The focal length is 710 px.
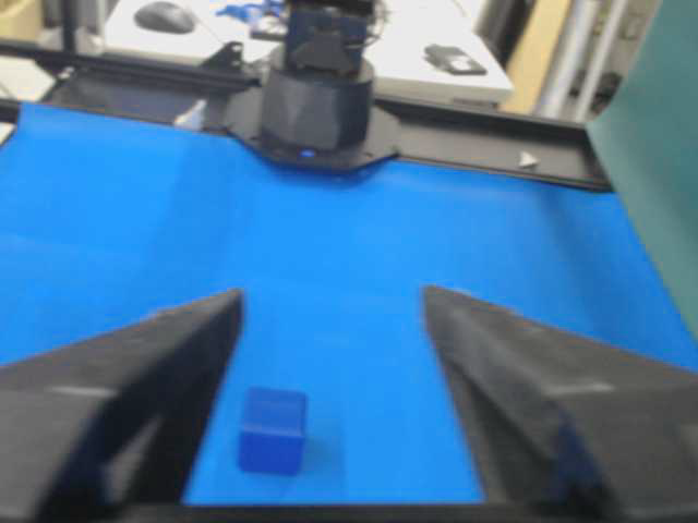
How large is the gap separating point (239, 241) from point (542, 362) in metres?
0.556

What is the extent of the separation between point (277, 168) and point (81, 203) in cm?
20.8

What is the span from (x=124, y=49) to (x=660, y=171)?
2.460ft

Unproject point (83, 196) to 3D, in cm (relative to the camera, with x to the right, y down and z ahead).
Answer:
(-23.8, -6.8, 64.8)

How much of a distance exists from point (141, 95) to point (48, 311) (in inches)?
15.27

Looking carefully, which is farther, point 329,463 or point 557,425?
point 329,463

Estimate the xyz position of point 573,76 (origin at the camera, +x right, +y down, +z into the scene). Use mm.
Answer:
(818, -694, 2534)

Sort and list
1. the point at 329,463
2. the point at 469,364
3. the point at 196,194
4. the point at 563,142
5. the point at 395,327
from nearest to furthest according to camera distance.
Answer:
the point at 469,364 → the point at 329,463 → the point at 395,327 → the point at 196,194 → the point at 563,142

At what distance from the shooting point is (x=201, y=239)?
632 mm

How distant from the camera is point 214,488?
0.435 m

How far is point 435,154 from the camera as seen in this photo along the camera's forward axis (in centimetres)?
82.4

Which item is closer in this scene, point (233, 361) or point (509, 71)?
point (233, 361)

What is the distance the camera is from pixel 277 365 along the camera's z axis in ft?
1.732

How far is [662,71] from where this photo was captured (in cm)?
79.6

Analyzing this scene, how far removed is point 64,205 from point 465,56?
818 mm

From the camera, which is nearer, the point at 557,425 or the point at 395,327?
the point at 557,425

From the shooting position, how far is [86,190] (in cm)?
65.9

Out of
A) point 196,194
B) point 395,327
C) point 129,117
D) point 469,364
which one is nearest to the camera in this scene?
point 469,364

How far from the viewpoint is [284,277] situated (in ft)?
2.010

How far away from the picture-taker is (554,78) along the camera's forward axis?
253.0cm

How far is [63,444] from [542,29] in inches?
101.52

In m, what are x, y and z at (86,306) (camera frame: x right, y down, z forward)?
(-0.195, 0.027, 0.537)

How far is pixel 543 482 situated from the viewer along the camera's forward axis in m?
0.118
